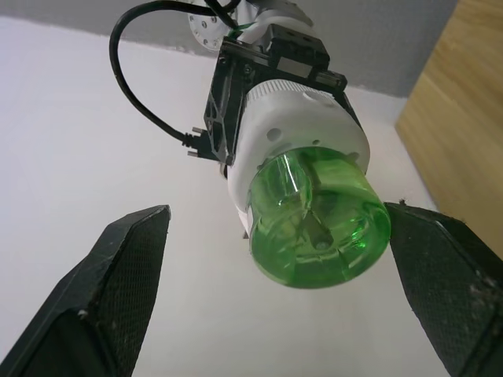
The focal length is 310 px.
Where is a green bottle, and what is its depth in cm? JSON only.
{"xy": [318, 221], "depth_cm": 9.8}
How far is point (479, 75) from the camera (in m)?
0.37
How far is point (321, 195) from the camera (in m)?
0.10
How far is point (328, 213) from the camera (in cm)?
9.8
